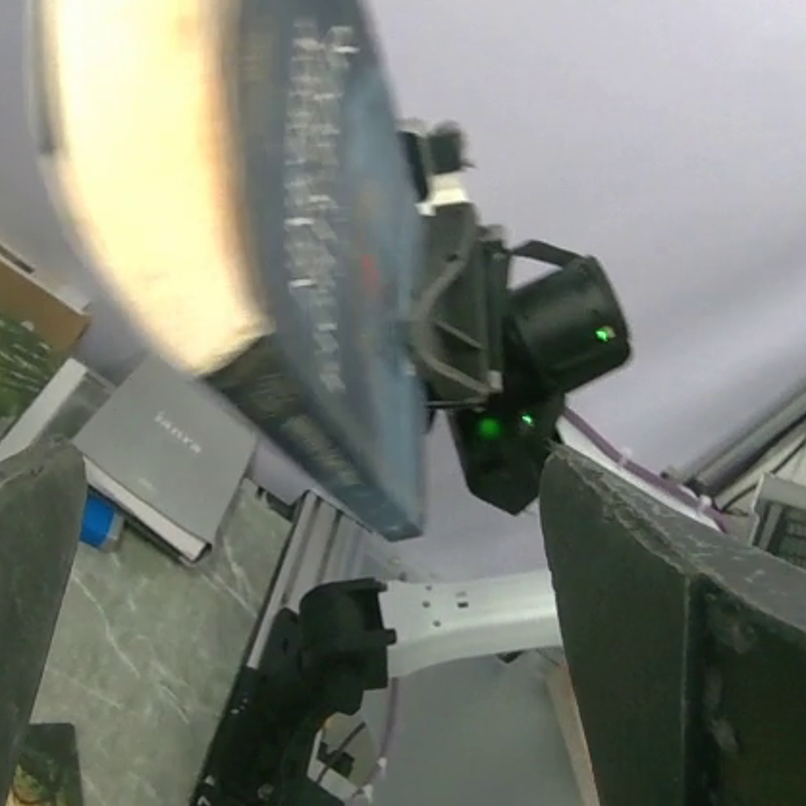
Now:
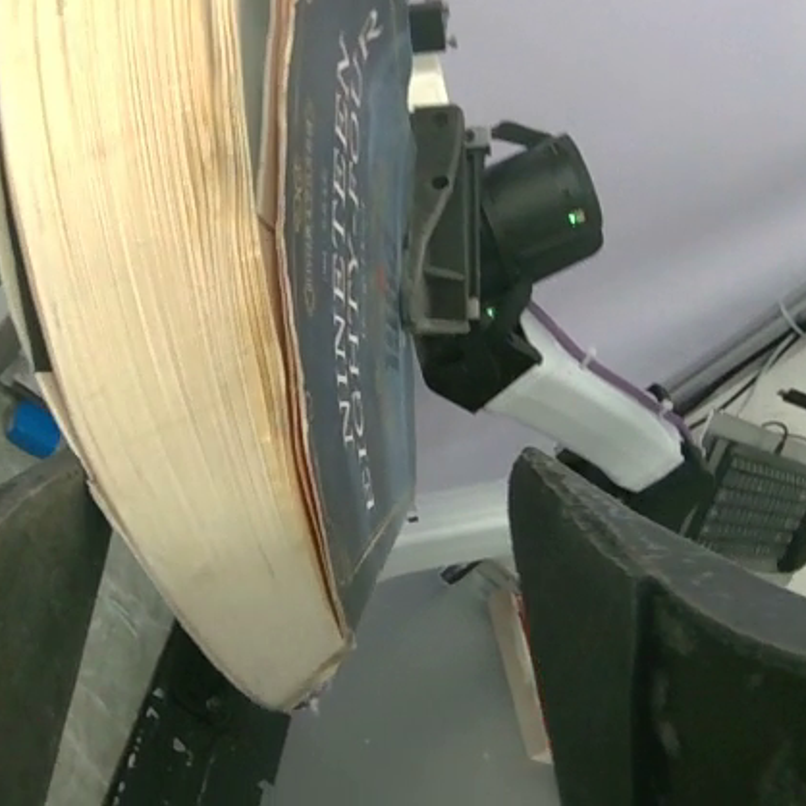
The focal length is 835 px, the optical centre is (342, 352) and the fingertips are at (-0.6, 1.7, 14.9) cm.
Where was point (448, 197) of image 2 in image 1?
[460, 271]
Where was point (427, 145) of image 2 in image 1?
[438, 230]
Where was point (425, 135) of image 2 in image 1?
[438, 223]
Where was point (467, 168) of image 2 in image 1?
[482, 257]
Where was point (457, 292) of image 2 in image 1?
[474, 357]
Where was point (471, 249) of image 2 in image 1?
[490, 329]
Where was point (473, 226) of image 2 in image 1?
[491, 312]
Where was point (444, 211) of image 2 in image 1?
[456, 280]
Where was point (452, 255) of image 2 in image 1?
[468, 325]
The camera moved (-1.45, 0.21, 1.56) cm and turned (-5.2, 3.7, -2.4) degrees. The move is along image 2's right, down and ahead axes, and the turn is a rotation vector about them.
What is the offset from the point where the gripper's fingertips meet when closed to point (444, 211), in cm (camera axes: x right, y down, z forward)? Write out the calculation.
In image 1: (456, 280)
Lens distortion: small
With the camera's turn undone = (456, 280) rotated by (5.2, -3.7, 2.4) degrees = (407, 207)
Disparity in x = 407 - 444 = -37 px
Pixels from centre = 407 - 342 = 65 px
Depth = (focal length · move right - pixels from centre · move ahead) / disparity = (835 · (-1.45) - 65 · 1.56) / (-37) = (-1210.75 - 101.4) / (-37) = -1312.15 / (-37) = 35.5 cm
Right of the camera = (x - centre x) · depth / focal length = (444 - 342) · 35.5 / 835 = 4.3 cm
Down from the camera = (y - centre y) · depth / focal length = (211 - 352) · 35.5 / 835 = -6.0 cm
Offset = (right, down, depth) - fingertips = (4.3, -6.0, 35.5) - (-0.6, 1.7, 14.9) = (4.9, -7.7, 20.6) cm
Between the fingers? no
